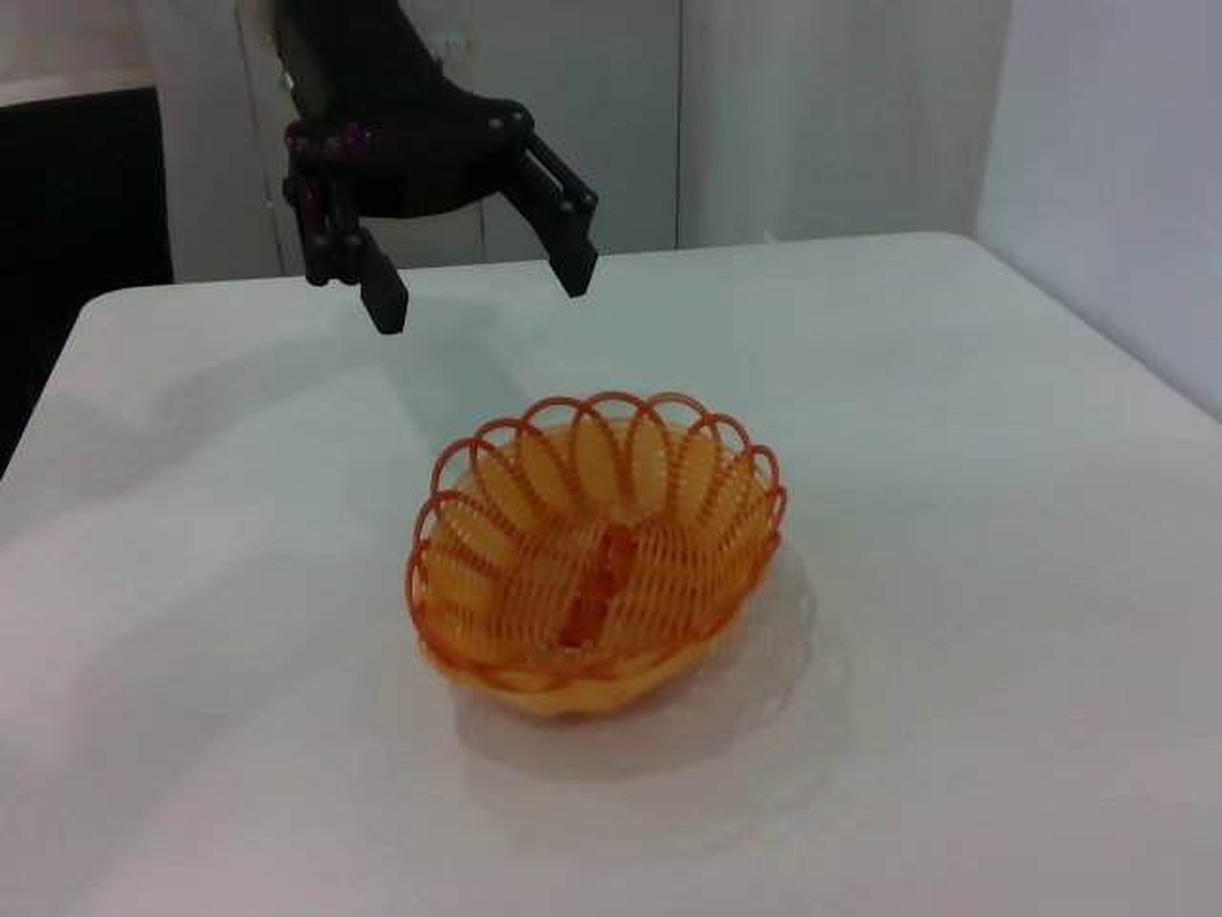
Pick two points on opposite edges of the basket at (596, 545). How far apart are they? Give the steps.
Real size ≈ 13.8 cm
Opposite edges: (411, 554), (772, 554)
Apparent size = 772 − 411 = 361 px
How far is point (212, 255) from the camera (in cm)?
148.1
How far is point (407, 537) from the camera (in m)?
0.528
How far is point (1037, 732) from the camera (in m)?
0.424
